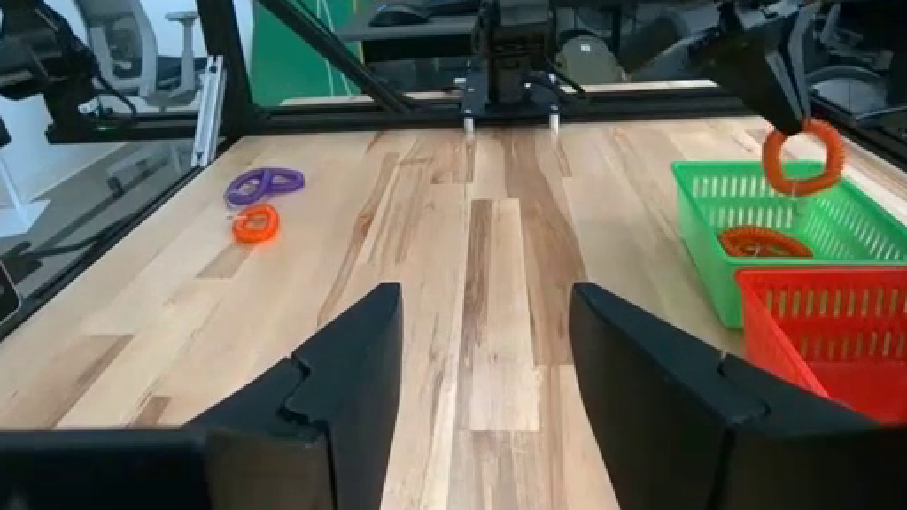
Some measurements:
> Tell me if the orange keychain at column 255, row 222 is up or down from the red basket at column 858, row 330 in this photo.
up
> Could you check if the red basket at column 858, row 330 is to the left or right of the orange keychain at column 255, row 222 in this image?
right
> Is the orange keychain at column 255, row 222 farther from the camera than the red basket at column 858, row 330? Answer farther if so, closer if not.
farther
